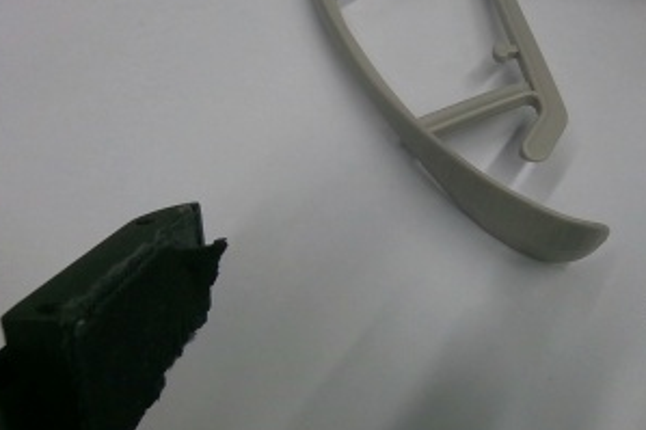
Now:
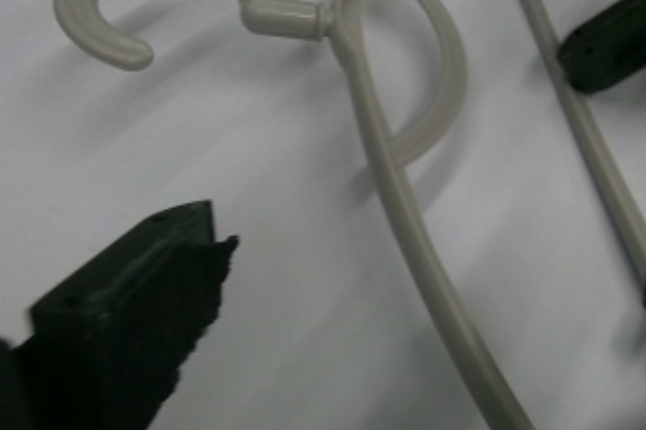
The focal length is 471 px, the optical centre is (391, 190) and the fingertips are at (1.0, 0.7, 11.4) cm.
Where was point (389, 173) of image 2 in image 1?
[331, 7]
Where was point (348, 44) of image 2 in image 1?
out of view
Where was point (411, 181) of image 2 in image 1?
[348, 16]
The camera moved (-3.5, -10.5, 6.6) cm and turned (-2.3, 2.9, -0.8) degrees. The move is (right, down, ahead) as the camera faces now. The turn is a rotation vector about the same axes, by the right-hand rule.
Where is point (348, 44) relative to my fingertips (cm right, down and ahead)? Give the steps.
Match in image 1: out of view, so can't triangulate
Estimated depth ≈ 20.2 cm
Right of the camera = (x - centre x) · depth / focal length = (348 - 391) · 20.2 / 471 = -1.8 cm
Down from the camera = (y - centre y) · depth / focal length = (44 - 190) · 20.2 / 471 = -6.3 cm
From the fingertips = (right, down, depth) - fingertips = (-1.8, -6.3, 20.2) - (1.0, 0.7, 11.4) = (-2.8, -7.0, 8.8) cm
Would closing now pinch that exact spot? no
